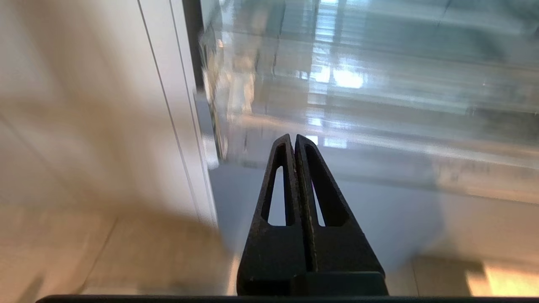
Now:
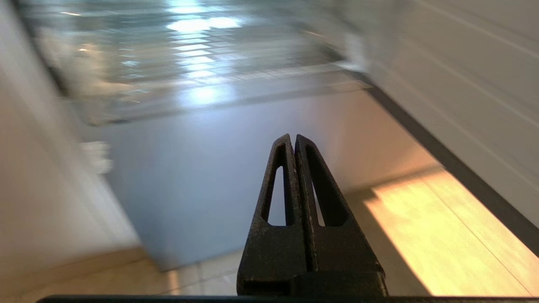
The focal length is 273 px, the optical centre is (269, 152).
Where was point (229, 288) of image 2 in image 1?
hidden
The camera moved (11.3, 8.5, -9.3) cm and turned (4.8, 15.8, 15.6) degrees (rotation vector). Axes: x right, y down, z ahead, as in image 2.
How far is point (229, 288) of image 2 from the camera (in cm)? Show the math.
In image 1: hidden, so can't triangulate
Estimated depth ≈ 97.3 cm
